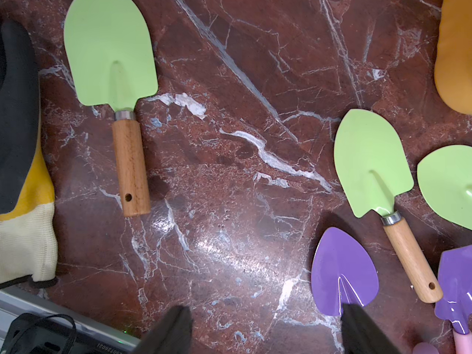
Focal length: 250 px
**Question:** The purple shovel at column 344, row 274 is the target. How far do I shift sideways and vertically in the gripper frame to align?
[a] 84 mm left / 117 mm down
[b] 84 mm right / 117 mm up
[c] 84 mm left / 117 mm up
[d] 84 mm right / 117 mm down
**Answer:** [d] 84 mm right / 117 mm down

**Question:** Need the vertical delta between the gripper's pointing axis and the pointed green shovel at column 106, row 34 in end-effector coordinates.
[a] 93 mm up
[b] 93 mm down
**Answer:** [a] 93 mm up

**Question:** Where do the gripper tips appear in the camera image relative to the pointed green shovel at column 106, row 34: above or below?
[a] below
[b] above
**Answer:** [a] below

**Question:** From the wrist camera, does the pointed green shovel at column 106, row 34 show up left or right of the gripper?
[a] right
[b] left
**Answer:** [b] left

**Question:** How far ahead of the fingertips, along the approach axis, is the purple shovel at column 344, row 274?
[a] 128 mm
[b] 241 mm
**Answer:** [a] 128 mm

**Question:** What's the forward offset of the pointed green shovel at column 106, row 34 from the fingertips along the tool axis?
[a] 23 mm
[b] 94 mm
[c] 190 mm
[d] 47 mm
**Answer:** [c] 190 mm

